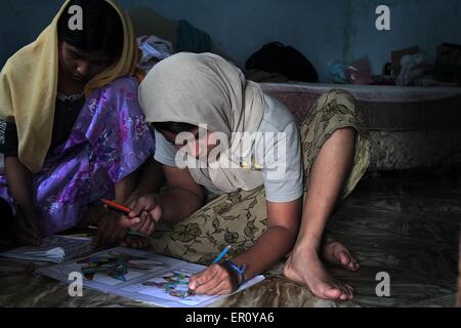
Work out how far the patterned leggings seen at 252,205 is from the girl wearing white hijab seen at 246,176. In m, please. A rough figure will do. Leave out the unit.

0.1

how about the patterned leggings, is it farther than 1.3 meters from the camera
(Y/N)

Y

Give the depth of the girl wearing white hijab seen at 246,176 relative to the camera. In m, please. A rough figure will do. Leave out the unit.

2.1

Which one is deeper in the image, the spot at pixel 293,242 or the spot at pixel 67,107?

spot at pixel 67,107

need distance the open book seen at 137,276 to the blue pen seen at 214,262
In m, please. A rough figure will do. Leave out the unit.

0.2

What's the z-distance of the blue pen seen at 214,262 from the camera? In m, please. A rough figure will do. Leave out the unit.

1.9

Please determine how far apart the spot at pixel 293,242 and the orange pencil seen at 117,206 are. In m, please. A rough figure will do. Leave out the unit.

0.4

